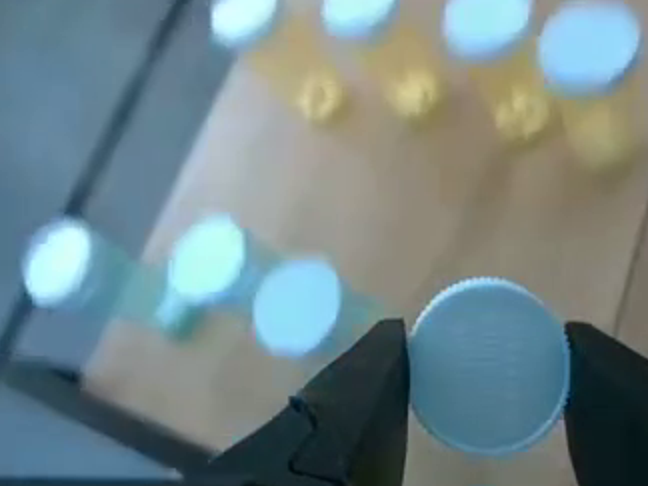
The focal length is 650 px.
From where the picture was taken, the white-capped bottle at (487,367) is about 96 millimeters away.
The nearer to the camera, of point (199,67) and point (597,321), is point (597,321).
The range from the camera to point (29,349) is 1725 millimeters.
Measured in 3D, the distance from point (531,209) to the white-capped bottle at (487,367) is 135 millimeters.
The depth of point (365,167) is 257 millimeters.
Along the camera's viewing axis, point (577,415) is 90 millimeters out.
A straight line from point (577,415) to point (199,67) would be 1827 millimeters long.
